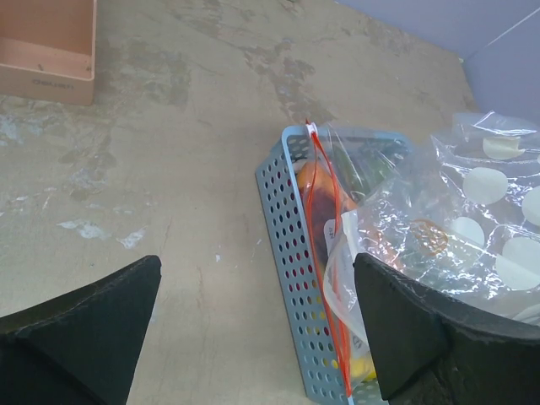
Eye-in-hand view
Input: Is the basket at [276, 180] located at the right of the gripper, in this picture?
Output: Yep
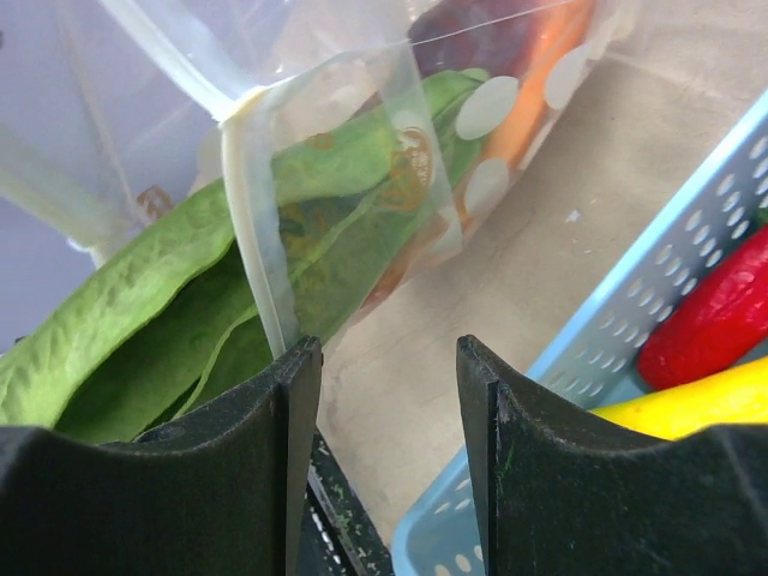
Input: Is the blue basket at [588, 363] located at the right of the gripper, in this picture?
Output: Yep
